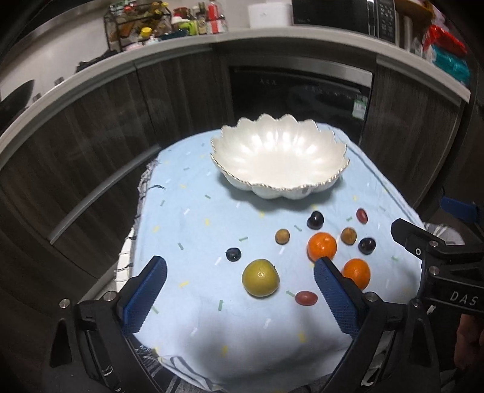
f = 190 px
### To grasp the green fruit, what opening width is needed, in centimetres? Reply in plain English.
Edge to edge, the green fruit spans 4.4 centimetres.

